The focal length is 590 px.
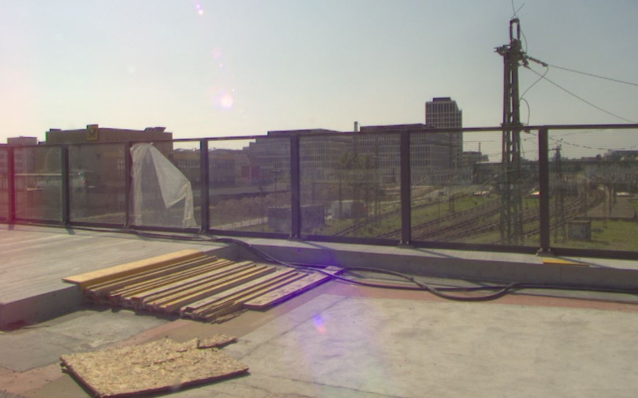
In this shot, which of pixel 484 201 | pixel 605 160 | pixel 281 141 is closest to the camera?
pixel 605 160

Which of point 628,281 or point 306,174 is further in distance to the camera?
point 306,174

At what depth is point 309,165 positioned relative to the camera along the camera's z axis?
34.3 feet

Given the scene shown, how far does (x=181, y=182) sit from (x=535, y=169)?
647 cm

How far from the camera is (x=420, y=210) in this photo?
951 centimetres

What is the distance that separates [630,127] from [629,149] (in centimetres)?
30

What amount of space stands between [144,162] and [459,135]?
6449 millimetres

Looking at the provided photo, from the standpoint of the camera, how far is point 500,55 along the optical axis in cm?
1936

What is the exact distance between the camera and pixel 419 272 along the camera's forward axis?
880 cm

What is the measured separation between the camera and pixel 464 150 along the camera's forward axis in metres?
9.29

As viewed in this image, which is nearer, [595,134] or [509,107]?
[595,134]

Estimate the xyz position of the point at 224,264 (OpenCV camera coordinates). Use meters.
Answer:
(-1.45, 0.95, 8.83)

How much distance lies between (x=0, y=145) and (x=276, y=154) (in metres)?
8.10

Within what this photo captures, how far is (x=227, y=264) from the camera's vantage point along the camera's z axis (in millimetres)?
8866

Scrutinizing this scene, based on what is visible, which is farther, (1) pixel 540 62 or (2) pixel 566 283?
(1) pixel 540 62

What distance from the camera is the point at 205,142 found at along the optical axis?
11.2m

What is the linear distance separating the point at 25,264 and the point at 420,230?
598cm

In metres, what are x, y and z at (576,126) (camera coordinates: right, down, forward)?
(3.66, -1.01, 8.75)

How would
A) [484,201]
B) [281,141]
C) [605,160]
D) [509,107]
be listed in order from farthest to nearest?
[509,107] → [281,141] → [484,201] → [605,160]

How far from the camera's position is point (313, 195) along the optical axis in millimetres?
10380

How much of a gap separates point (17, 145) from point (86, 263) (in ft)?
23.9

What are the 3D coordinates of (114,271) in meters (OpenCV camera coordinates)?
(-2.69, 0.92, 7.53)

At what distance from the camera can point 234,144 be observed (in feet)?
36.0
